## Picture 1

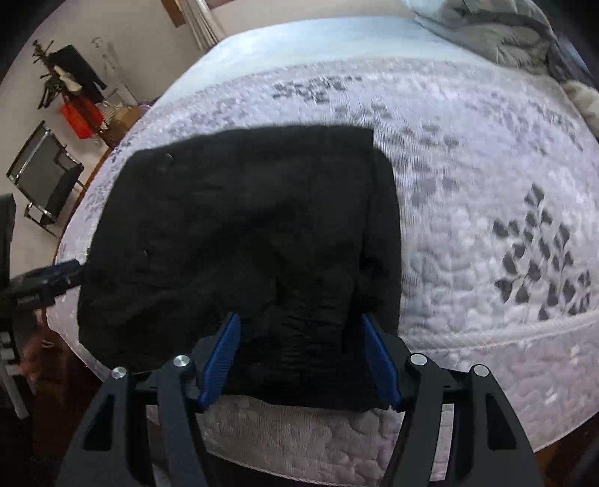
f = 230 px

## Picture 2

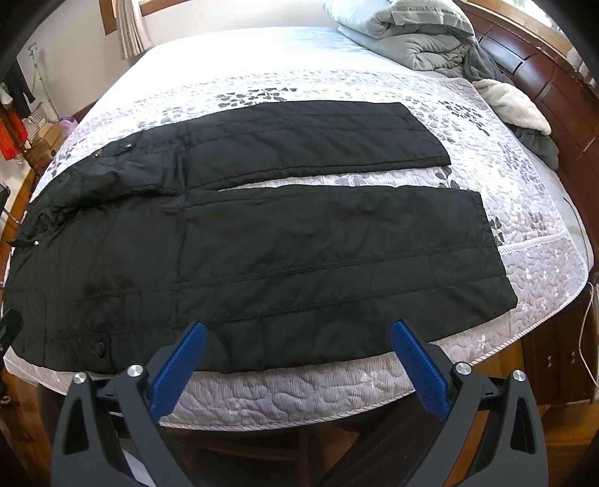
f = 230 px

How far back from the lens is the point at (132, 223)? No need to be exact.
23 centimeters

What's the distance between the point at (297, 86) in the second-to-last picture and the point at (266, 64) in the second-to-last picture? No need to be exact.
29 centimeters

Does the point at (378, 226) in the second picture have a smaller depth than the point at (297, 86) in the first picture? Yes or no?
Yes

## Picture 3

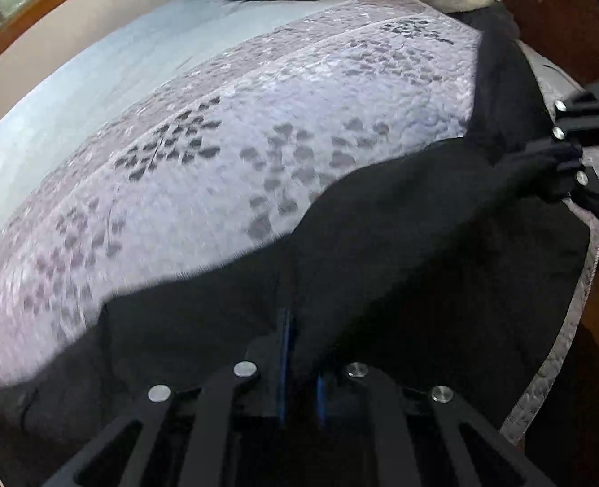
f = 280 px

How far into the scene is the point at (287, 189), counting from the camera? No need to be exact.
28 centimeters

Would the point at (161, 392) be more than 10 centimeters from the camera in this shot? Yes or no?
No

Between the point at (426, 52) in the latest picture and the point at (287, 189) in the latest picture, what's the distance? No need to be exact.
47 centimeters

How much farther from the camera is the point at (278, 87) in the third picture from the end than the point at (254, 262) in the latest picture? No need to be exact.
17 centimeters

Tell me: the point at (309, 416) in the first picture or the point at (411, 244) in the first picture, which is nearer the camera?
The point at (309, 416) in the first picture

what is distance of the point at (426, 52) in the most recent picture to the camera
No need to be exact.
43 centimeters

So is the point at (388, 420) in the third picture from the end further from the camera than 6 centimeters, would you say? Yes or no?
Yes

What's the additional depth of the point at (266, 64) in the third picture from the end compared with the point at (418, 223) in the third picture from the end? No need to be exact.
32 centimeters

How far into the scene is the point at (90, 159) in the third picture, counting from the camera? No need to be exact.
34 centimeters

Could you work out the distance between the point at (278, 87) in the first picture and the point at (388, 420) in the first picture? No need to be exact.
56 centimeters

